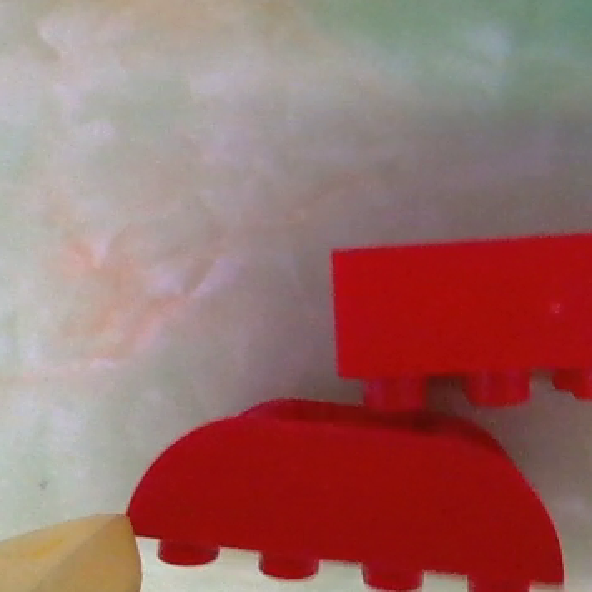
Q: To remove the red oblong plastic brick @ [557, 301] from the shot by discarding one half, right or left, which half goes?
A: right
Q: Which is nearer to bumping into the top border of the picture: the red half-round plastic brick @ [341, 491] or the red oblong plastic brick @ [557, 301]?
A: the red oblong plastic brick
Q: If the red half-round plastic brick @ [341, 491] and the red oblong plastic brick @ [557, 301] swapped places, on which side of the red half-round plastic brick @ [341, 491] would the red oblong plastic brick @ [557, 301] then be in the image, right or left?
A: left
